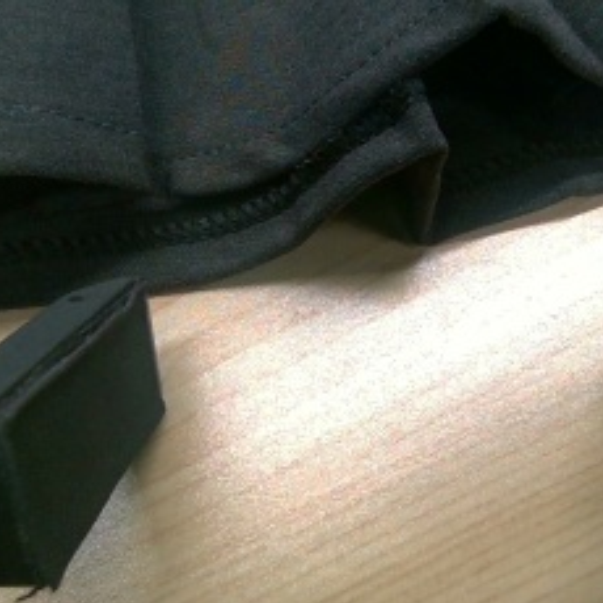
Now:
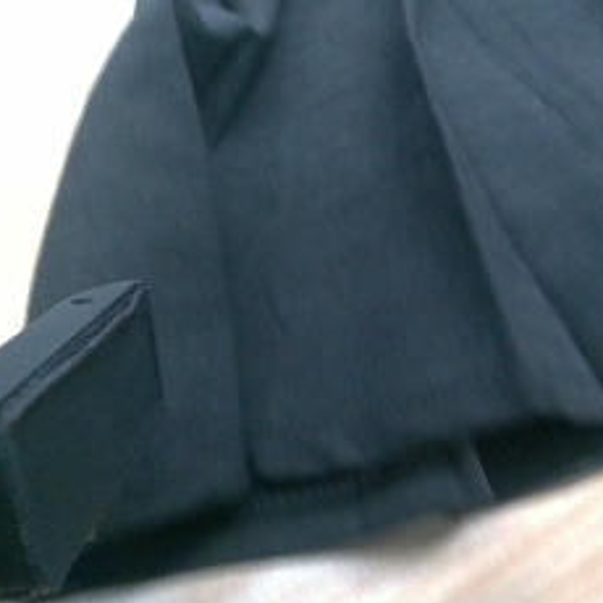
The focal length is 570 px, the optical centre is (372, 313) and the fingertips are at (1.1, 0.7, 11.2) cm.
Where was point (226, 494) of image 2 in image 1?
[135, 213]
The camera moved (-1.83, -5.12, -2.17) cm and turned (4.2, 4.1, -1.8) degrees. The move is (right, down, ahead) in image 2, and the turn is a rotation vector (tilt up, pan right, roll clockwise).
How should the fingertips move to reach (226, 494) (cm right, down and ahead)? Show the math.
In image 1: (135, 213)
Lens distortion: small
Corrected for the turn = (135, 213) rotated by (-4.2, -4.1, 1.8) degrees = (91, 245)
Disparity in y = 245 - 494 = -249 px
Pixels from centre = 245 - 313 = -68 px
Depth = (focal length * move down - pixels from centre * move ahead) / disparity = (570 * (-5.12) - (-68) * (-2.17)) / (-249) = (-2918.4 - 147.56) / (-249) = -3065.96 / (-249) = 12.3 cm
Right of the camera = (x - centre x) * depth / focal length = (226 - 372) * 12.3 / 570 = -3.2 cm
Down from the camera = (y - centre y) * depth / focal length = (494 - 313) * 12.3 / 570 = 3.9 cm
From the fingertips = (right, down, depth) - fingertips = (-3.2, 3.9, 12.3) - (1.1, 0.7, 11.2) = (-4.3, 3.2, 1.1) cm
If I closed now, would that point be between the fingertips? no
